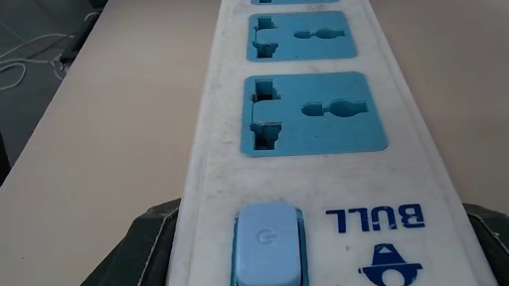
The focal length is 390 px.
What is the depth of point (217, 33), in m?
0.127
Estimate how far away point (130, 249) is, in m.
0.069
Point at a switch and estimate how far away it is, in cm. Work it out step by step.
Pixel: (265, 252)
Edge pixels: (236, 251), (299, 251)
Size in the image = 299 - 236 = 63 px
Real size: about 1.1 cm
Depth = focal length * real size / size in the image = 390 * 1.1 / 63 = 6.8 cm
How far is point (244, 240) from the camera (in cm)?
6.6
